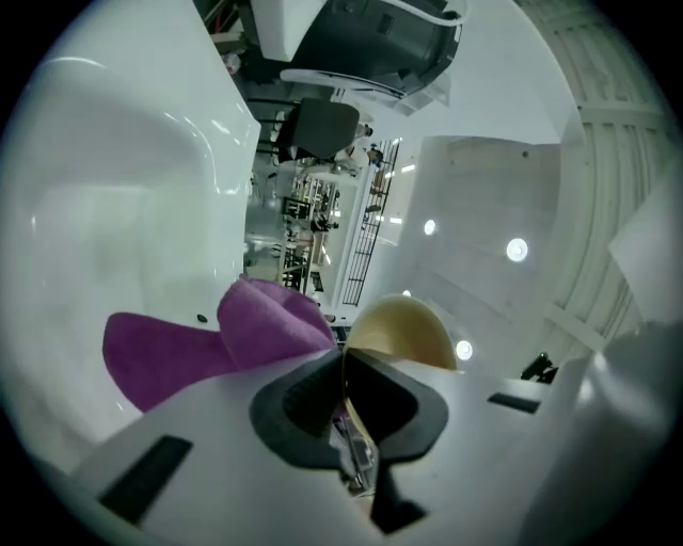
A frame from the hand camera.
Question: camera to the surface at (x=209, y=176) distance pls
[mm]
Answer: 158

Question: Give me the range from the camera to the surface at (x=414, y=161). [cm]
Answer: 537.4

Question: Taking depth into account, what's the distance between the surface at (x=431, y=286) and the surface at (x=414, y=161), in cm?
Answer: 488.0

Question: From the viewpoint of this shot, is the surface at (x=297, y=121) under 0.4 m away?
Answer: No

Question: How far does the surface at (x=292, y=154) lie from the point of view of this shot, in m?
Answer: 1.030

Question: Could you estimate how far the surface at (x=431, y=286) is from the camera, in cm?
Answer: 514.4

